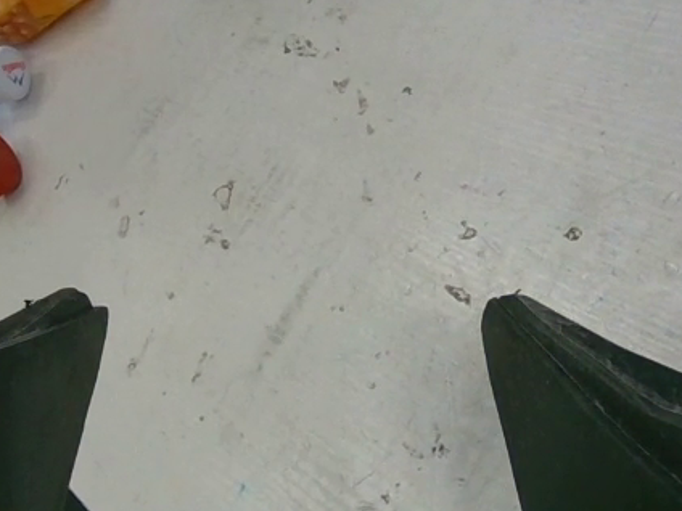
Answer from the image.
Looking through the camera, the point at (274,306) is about 29 cm away.
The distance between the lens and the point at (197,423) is 29 cm.
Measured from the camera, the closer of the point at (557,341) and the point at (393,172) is the point at (557,341).
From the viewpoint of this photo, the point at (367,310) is 27 cm away.
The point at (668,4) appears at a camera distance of 26 cm.
